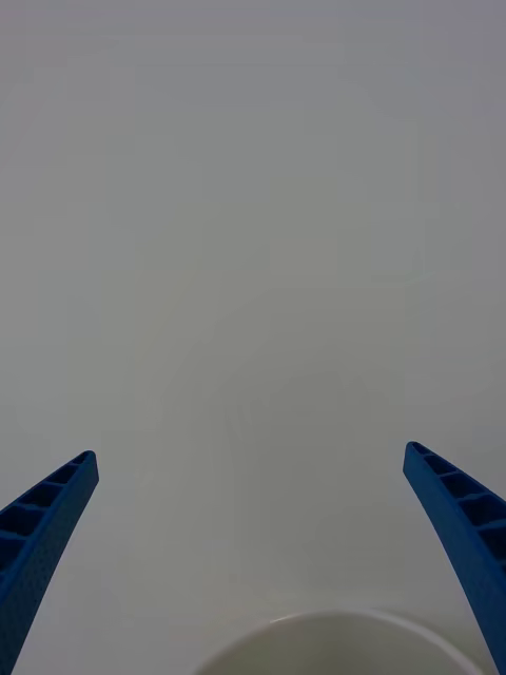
<question>Estimate the true distance between pixel [161, 386] and pixel [487, 233]. No need to be exact.</question>
<answer>9 inches.</answer>
<question>Answer this for the image: pixel [66, 437] closer to the camera than pixel [430, 217]?</question>
<answer>No.</answer>
<question>What is the depth value of pixel [409, 652]? No need to be exact.</question>
<answer>9 inches.</answer>
